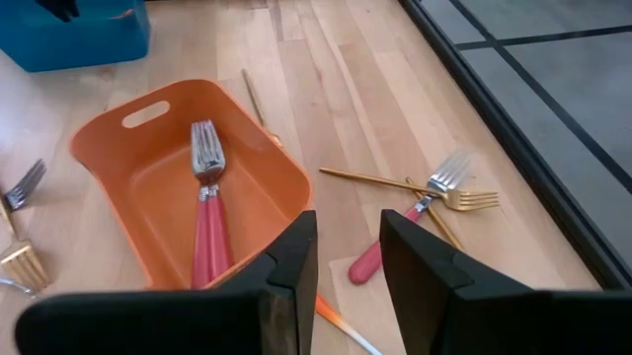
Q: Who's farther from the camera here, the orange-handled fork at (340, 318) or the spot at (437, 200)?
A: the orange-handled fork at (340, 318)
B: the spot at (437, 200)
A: B
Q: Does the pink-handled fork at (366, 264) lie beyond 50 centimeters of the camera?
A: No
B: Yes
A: A
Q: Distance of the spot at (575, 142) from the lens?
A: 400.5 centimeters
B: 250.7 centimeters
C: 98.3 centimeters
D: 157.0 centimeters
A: D
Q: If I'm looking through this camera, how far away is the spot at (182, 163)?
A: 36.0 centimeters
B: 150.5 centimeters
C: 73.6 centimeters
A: A
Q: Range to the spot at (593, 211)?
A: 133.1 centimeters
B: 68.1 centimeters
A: A
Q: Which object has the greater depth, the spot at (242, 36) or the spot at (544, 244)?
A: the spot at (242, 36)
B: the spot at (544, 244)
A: A
